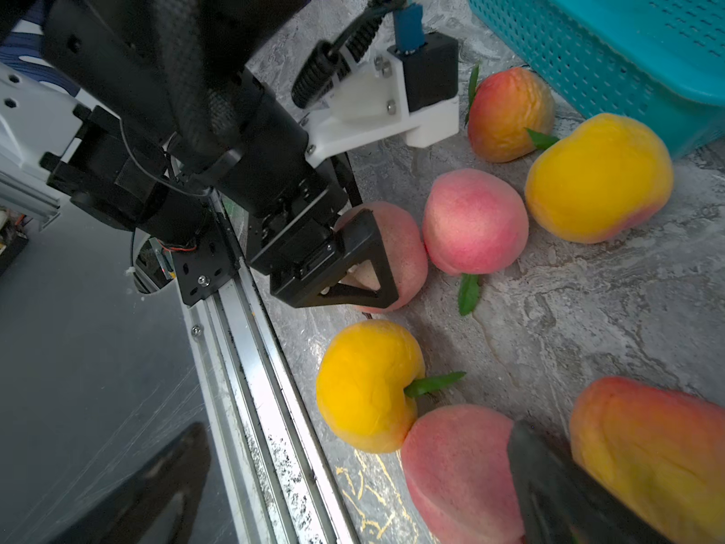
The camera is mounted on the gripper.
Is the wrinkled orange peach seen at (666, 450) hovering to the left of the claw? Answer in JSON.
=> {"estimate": false}
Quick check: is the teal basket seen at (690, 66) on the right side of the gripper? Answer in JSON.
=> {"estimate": true}
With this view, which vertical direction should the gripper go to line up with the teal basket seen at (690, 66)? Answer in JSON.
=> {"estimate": "up"}
